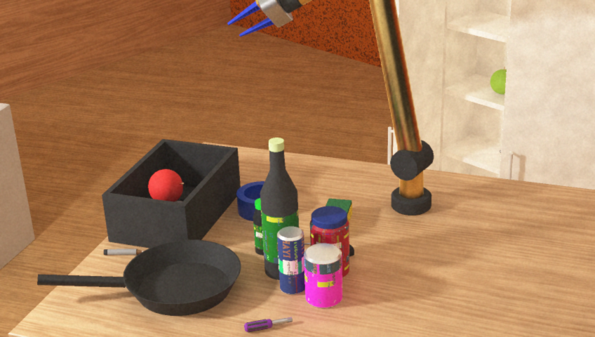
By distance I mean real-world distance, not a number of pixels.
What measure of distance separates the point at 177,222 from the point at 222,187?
195 millimetres

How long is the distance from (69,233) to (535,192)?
2039mm

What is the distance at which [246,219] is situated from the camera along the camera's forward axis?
2171 millimetres

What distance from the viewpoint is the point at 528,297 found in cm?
185.5

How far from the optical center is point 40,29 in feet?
16.297

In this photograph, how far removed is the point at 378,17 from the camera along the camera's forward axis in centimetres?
201.6

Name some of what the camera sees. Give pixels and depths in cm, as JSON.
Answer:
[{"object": "can", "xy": [291, 260], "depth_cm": 185.0}, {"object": "marker", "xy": [121, 252], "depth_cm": 204.5}]

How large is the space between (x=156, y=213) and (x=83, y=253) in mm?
1589

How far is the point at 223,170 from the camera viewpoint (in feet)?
7.132

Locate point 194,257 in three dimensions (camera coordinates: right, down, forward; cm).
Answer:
(-22.1, 19.0, 200.8)

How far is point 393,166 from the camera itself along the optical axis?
213.5cm

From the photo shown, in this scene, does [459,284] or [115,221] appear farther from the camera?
[115,221]

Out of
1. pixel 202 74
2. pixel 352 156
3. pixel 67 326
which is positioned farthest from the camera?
pixel 202 74

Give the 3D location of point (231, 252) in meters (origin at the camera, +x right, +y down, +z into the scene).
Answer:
(-0.138, 0.176, 1.962)

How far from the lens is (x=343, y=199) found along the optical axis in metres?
2.163

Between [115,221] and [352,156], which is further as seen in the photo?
[352,156]

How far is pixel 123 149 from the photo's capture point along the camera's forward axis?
4.325 metres

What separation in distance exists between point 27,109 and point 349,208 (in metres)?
3.084
